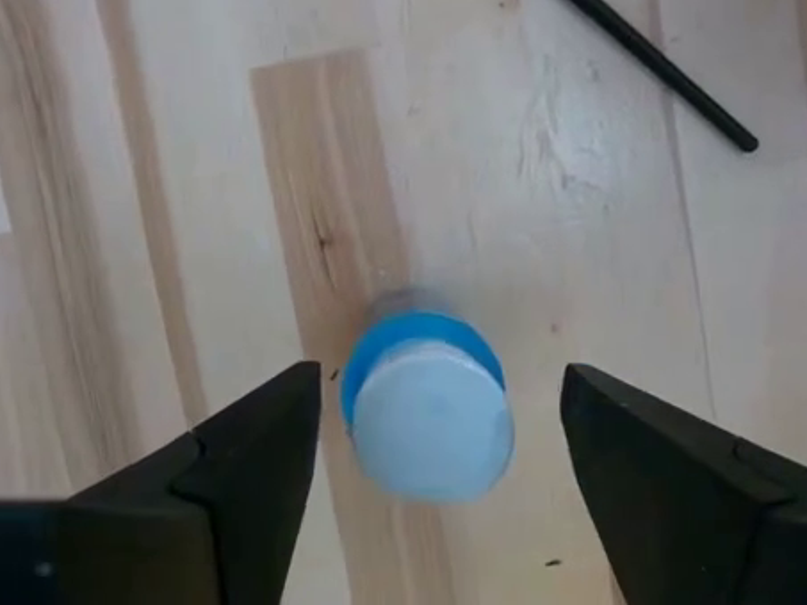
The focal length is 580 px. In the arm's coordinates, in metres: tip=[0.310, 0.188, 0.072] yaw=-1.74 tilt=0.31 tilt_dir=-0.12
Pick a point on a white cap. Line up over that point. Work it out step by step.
White cap: at (433, 429)
Spot straight below the gripper: (443, 385)
Error right in the picture: about -0.002 m
Error up in the picture: about -0.008 m
Picture right, in the arm's axes = (cos(yaw), sin(yaw)) = (cos(-1.74), sin(-1.74)) = (-0.168, -0.986)
Picture up, in the arm's axes = (-sin(yaw), cos(yaw)) = (0.986, -0.168)
Move = error right * picture right + error up * picture up = -0.002 * (-0.168, -0.986) + (-0.008) * (0.986, -0.168) = (-0.008, 0.003) m
Goal = tip + move = (0.310, 0.188) + (-0.008, 0.003) = (0.302, 0.191) m
Distance to move = sqrt((-0.008)^2 + 0.003^2) = 0.009 m
Lined up to begin with (within 0.02 m)? 0.009 < 0.02, so yes
